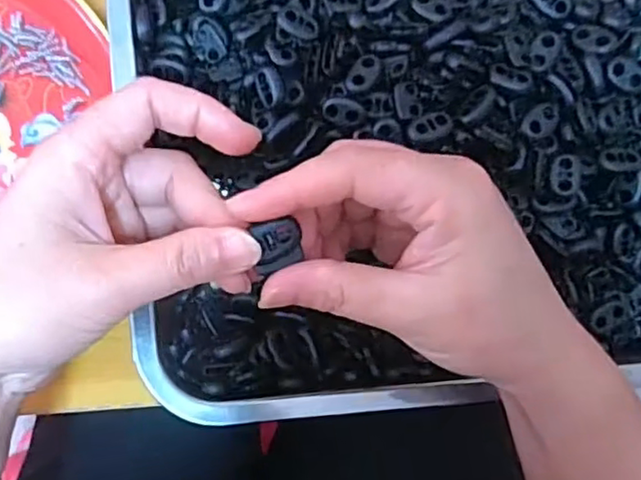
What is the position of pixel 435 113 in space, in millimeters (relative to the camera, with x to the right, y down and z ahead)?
(52, -58, 323)

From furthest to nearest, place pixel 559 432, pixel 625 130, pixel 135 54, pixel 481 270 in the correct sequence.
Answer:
pixel 625 130 > pixel 135 54 > pixel 559 432 > pixel 481 270

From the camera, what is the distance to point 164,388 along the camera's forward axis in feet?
0.929

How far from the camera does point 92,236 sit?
208 millimetres

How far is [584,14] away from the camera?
1.189 feet

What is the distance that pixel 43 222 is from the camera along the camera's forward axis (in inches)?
7.76

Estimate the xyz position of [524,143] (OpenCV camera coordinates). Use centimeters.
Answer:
(9.5, -4.4, 33.1)

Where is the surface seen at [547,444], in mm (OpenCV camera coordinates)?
(89, 83, 266)

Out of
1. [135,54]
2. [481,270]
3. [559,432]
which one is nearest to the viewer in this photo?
[481,270]

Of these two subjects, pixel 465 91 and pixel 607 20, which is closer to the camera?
pixel 465 91

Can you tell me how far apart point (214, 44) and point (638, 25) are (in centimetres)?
21.9

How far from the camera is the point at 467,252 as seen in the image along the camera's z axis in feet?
0.716

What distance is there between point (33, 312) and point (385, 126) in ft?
0.641

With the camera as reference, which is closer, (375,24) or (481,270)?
(481,270)

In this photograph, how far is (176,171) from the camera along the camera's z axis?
0.771 feet

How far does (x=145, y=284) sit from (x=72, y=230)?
0.029m

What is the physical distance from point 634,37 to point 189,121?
257 millimetres

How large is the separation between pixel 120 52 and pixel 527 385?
9.21 inches

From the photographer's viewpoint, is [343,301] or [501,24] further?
[501,24]

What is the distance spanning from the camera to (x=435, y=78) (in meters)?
0.329

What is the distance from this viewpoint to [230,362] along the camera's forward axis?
0.298m

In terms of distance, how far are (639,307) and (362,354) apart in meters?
0.160

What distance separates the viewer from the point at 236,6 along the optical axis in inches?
13.25
